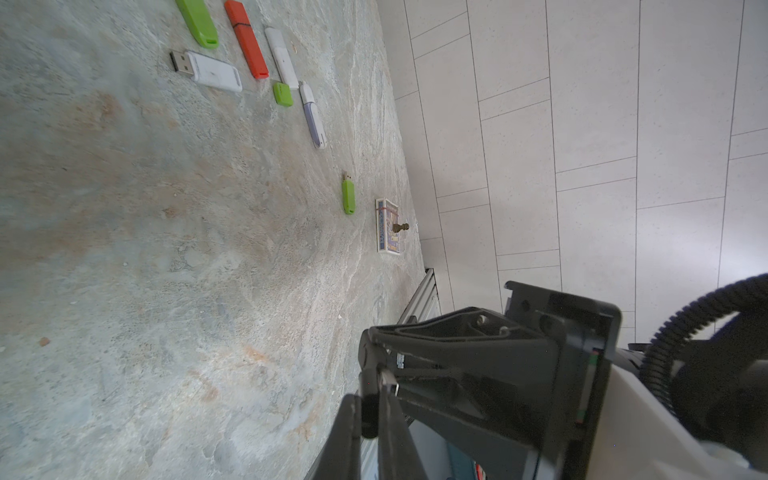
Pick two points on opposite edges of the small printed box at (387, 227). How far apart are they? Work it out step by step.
Actual size ≈ 8.5 cm
Edge pixels: (387, 199), (388, 252)
Size in pixels = √((388 - 387)² + (252 - 199)²) = 53 px
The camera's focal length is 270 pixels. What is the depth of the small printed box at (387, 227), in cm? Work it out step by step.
Depth = focal length · actual size / size in pixels = 270 · 8.5 / 53 = 43.3 cm
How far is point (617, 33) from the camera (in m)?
0.472
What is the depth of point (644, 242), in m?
0.557
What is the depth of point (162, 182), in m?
0.174
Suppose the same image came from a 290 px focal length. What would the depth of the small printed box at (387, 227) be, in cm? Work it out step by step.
Depth = focal length · actual size / size in pixels = 290 · 8.5 / 53 = 46.5 cm
